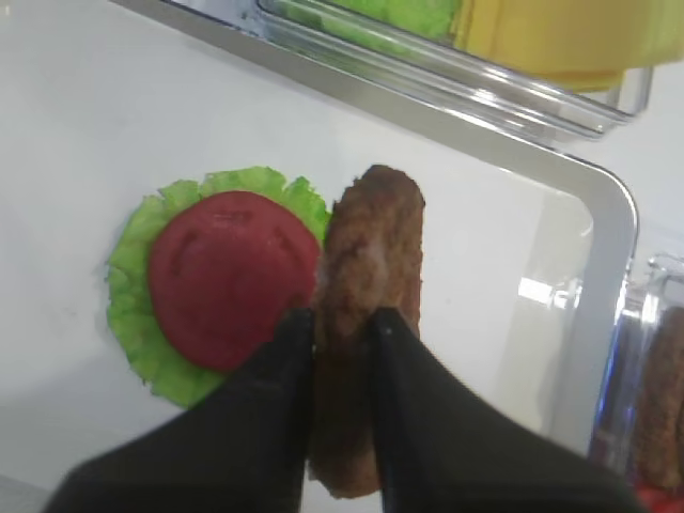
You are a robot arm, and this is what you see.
From where the picture was taken, the yellow cheese located at (556, 36) is about 26.8 cm away.
Measured in 3D, the distance from the brown patty located at (373, 251) to the yellow cheese located at (556, 36) is 21.1 cm.
The straight-line distance between the point at (661, 179) and the point at (493, 81) is 14.2 cm.
The camera's distance to the point at (493, 81) comes out to 25.3 cm.
Measured point to point, the point at (413, 102) and the point at (70, 155) are 17.6 cm apart.
Of the point at (70, 155) and the brown patty located at (373, 251), the more remote from the camera is the point at (70, 155).
The real-world distance between the point at (52, 296) and the point at (292, 200) is approximately 12.3 cm.
